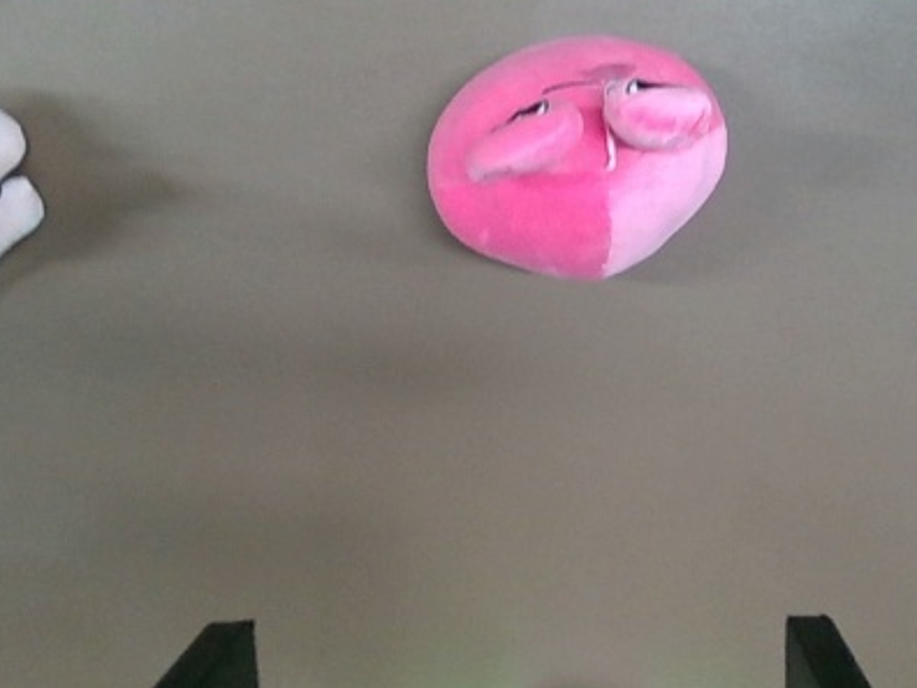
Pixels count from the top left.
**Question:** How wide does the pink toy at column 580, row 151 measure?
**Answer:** approximately 18.3 cm

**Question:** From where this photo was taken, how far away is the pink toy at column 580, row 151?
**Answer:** approximately 49.0 cm

